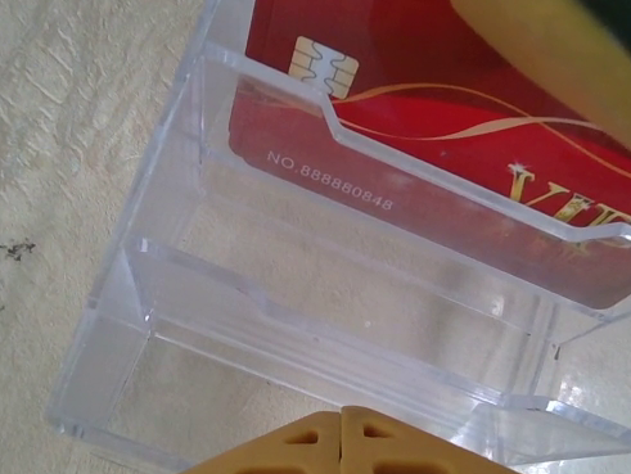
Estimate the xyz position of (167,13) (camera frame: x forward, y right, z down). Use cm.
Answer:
(14.2, -4.1, -6.3)

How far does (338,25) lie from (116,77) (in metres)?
0.085

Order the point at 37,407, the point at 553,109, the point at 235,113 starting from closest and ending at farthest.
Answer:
the point at 553,109, the point at 235,113, the point at 37,407

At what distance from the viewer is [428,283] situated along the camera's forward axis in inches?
5.45

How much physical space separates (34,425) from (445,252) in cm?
11.5

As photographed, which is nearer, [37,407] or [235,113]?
[235,113]

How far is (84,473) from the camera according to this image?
0.124 m

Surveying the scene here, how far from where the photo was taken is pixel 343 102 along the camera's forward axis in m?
0.088

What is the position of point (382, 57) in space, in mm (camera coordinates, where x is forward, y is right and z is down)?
(79, 11, -28)

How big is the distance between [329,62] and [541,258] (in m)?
0.059

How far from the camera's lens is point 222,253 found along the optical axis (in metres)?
0.134

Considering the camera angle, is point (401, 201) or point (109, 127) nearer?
point (401, 201)

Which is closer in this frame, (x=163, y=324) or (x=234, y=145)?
(x=234, y=145)

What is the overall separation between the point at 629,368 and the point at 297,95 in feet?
0.413

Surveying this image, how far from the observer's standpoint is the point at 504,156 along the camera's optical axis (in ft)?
0.281

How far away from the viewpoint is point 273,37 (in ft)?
0.272

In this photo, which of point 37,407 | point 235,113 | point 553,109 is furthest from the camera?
point 37,407

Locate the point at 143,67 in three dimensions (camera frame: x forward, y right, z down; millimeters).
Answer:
(140, -47, -46)

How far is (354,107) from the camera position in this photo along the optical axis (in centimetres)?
8.8

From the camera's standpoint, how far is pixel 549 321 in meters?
0.140

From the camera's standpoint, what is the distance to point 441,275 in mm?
139

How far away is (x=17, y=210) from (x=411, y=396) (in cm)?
11.4

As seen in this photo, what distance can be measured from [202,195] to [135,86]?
0.035m
